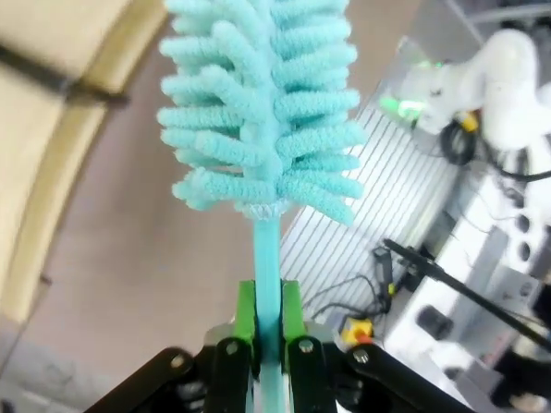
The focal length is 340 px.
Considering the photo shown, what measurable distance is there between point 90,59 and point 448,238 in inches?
39.03

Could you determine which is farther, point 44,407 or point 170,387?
point 44,407

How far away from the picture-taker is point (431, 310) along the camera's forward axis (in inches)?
36.70

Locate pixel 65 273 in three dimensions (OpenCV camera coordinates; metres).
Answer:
(-0.428, 0.132, 0.582)

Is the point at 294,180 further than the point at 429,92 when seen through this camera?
No

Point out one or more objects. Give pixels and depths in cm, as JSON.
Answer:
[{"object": "duster", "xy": [263, 102], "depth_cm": 9.7}]

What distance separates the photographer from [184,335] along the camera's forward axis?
701 mm

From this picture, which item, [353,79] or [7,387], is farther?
[7,387]

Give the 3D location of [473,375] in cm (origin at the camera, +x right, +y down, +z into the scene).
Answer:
(79.8, 67.0, 105.9)

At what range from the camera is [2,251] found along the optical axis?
240 millimetres

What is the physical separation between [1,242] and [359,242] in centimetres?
86.2

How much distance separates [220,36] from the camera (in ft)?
0.285

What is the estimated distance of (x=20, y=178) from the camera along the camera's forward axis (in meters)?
0.232

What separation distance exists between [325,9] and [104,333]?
753 millimetres

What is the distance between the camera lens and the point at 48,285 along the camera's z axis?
1.886 ft

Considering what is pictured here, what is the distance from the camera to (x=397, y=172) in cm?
91.2

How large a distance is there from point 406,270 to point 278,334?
3.266ft

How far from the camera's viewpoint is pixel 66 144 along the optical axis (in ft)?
1.281
